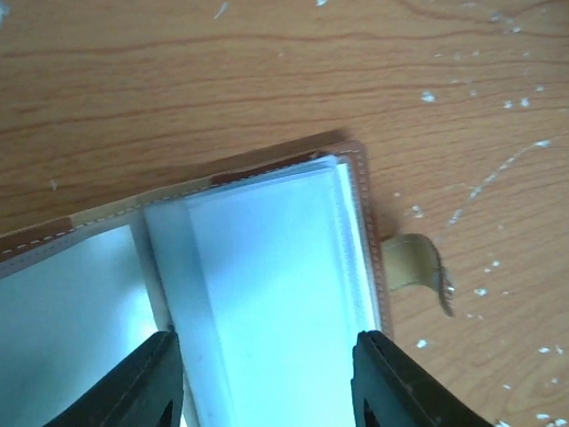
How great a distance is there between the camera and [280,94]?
0.142 metres

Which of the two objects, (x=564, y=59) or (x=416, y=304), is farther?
(x=564, y=59)

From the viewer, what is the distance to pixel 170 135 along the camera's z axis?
124 millimetres

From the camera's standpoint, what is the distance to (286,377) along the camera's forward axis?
13.5 cm

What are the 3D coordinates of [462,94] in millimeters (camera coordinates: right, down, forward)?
(76, -51, 186)

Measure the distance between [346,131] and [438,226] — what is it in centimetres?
6.1

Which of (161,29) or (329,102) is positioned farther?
(329,102)

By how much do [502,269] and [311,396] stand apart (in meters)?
0.120

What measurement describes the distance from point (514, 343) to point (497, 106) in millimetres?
115

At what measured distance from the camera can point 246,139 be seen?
13.7 cm

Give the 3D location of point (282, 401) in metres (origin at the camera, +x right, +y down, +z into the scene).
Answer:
(-0.001, 0.059, 0.135)

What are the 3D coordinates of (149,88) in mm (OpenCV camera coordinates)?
(-39, -36, 120)

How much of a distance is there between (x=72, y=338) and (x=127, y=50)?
0.077 meters

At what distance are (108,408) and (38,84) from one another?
0.085 meters

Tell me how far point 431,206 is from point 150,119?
0.119m

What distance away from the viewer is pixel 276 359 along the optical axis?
5.24 inches

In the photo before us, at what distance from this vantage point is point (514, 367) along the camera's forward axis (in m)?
0.218

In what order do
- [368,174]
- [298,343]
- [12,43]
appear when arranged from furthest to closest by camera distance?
1. [368,174]
2. [298,343]
3. [12,43]

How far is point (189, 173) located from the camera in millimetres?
129

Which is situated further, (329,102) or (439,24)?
(439,24)

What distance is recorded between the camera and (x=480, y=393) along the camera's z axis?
0.676ft

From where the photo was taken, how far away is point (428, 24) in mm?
173

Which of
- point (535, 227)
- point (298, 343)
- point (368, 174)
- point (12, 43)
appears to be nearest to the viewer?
point (12, 43)
